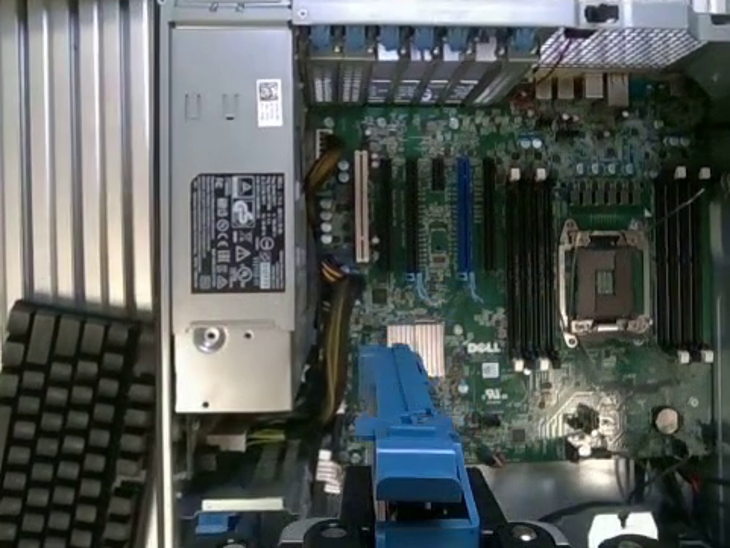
Q: Now determine: pixel 293,72 or pixel 697,342, which is farther from the camera?
A: pixel 697,342
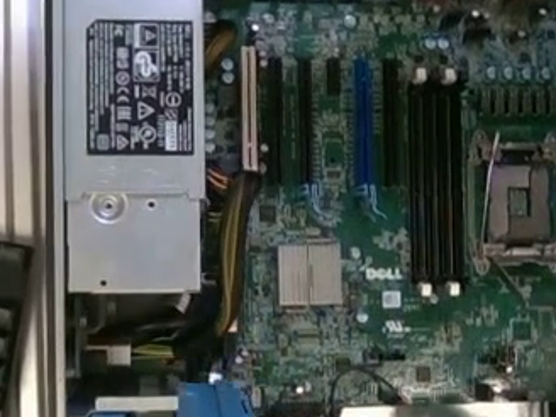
Q: Now determine: pixel 375,266 or pixel 97,144, which is farther from the camera?
A: pixel 375,266
